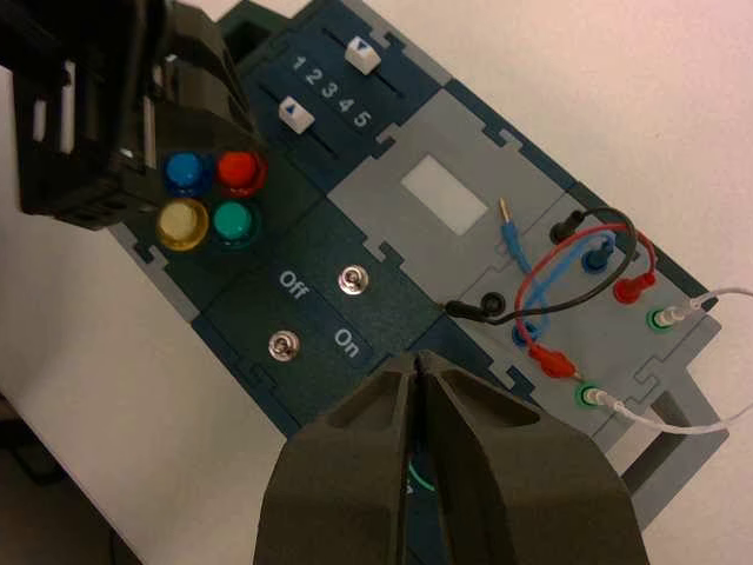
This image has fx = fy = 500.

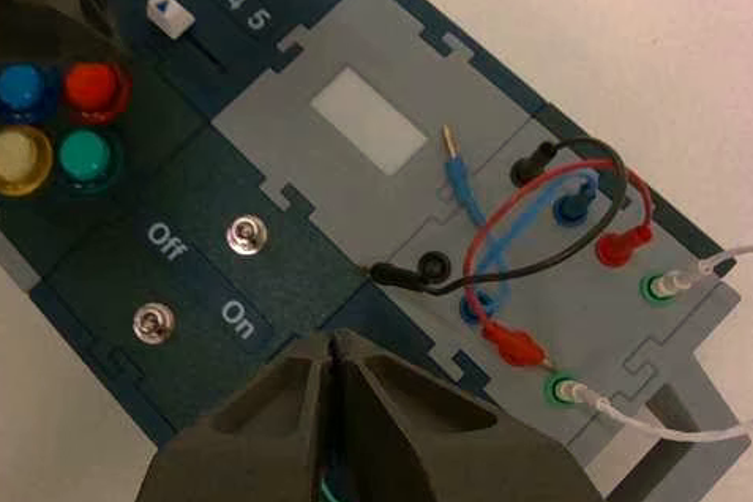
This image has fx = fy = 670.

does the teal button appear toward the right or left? left
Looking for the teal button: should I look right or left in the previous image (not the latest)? left
